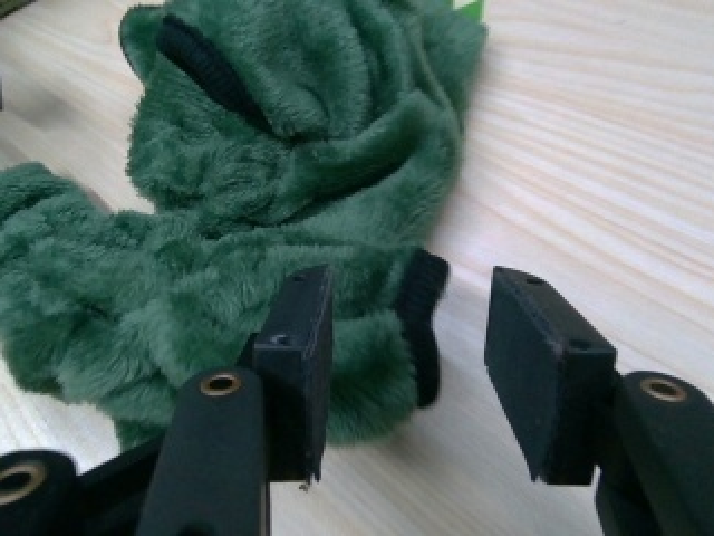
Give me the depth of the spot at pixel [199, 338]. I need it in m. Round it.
The camera is 0.14 meters from the spot at pixel [199, 338].

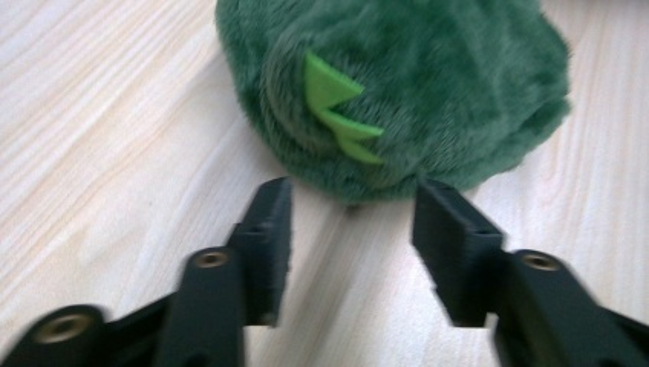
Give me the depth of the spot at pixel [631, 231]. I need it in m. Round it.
The camera is 0.16 meters from the spot at pixel [631, 231].

